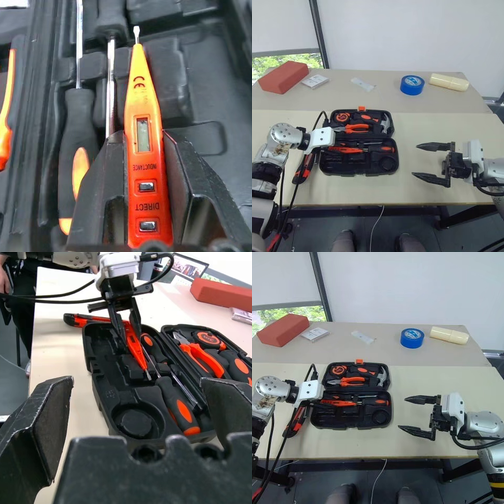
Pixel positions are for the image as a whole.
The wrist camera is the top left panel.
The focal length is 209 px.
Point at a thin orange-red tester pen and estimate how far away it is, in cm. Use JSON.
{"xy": [139, 141], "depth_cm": 9.1}
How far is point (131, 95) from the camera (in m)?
0.100
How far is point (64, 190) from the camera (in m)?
0.109
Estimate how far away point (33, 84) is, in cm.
12.8
